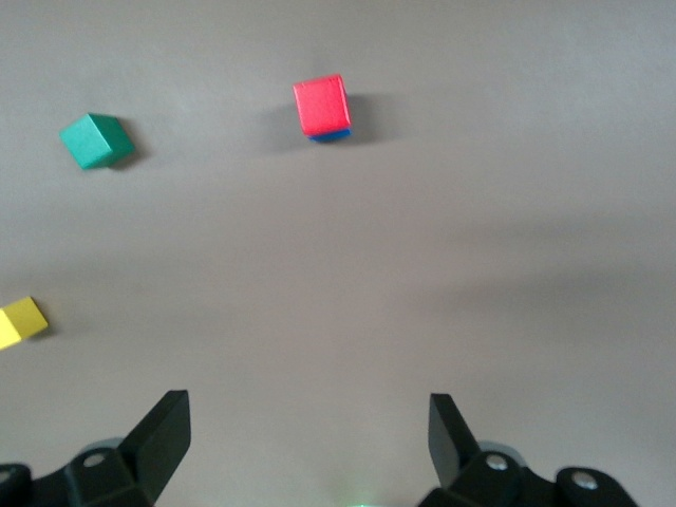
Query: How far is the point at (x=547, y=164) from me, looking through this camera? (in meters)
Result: 0.500 meters.
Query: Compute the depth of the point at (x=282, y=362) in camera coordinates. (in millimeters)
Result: 594 millimeters.
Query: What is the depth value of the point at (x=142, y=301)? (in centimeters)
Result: 58.3 centimeters.
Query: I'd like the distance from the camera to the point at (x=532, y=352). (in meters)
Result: 0.565 meters.
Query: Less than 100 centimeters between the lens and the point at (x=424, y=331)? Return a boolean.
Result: True
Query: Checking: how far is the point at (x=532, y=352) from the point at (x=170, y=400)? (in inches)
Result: 21.4 inches.
